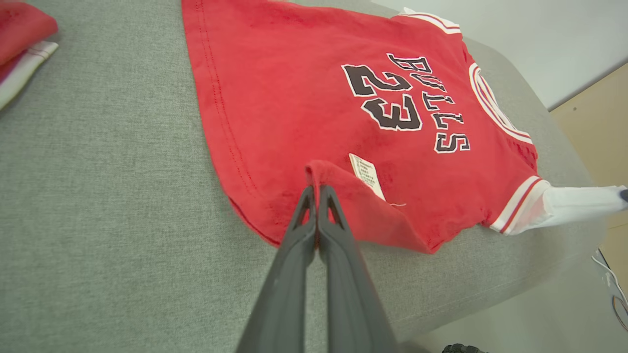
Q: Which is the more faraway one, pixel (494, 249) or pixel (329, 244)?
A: Pixel (494, 249) is further.
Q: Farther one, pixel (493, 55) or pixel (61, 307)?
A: The more distant is pixel (493, 55).
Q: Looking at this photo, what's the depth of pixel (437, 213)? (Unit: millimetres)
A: Approximately 220 mm.
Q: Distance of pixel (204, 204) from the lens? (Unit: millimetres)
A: 152 mm or so.
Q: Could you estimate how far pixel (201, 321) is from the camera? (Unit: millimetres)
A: I'd say 131 mm.
